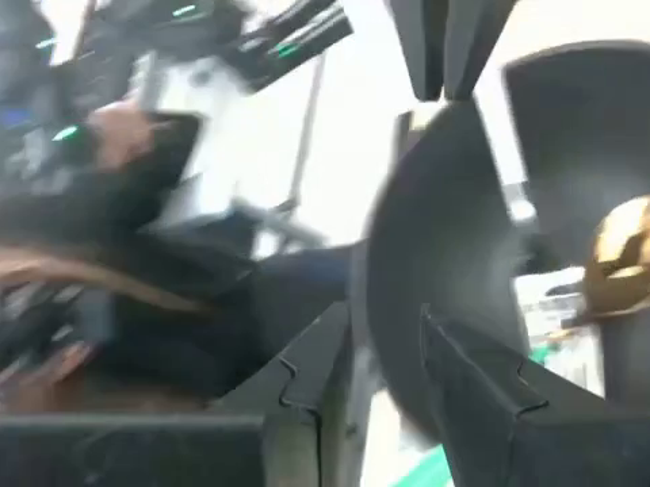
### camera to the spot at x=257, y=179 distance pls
207.8cm from the camera.

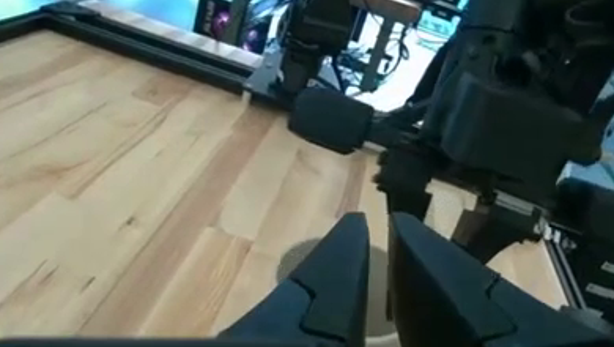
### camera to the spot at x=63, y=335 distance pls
34.6cm from the camera.

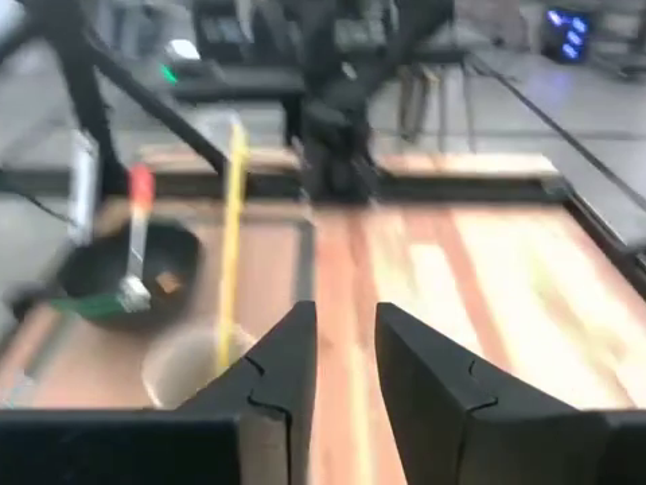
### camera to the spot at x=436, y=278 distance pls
56.4cm from the camera.

